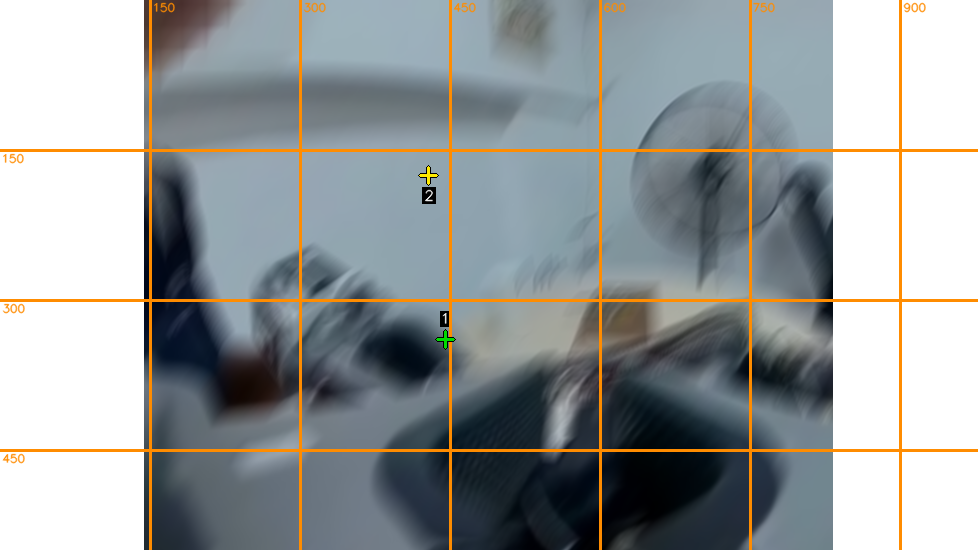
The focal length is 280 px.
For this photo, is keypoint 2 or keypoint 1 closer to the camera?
Keypoint 1.
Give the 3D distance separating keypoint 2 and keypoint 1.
101.8 cm.
